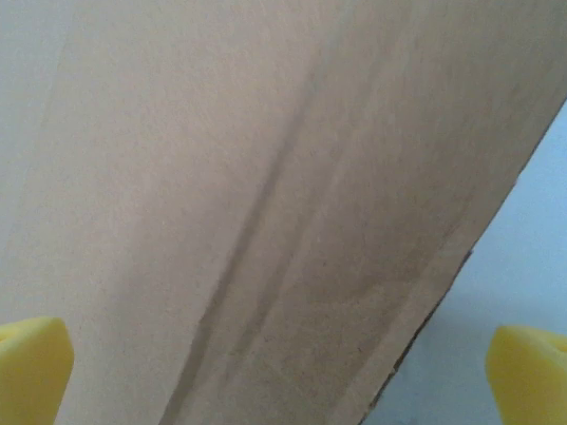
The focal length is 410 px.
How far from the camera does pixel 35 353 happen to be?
0.08 metres

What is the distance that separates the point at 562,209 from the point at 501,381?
0.07 metres

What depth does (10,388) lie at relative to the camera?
7.4 cm

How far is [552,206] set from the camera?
131 mm

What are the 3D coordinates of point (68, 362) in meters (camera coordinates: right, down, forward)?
(-0.050, 0.035, 0.094)

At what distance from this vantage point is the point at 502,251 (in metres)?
0.14

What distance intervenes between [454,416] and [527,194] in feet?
0.25

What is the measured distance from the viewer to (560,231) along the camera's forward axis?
12.8 cm

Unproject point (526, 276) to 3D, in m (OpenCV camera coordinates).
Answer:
(0.076, 0.020, 0.130)

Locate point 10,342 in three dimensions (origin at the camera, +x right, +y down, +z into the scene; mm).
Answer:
(-52, 25, 76)

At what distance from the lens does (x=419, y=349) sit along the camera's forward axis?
5.58 inches

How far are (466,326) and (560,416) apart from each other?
0.212 ft

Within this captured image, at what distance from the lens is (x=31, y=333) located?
0.264 feet

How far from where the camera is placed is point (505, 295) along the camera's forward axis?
132 millimetres

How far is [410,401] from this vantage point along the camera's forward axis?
14.0 centimetres

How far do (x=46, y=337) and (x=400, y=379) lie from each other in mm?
112
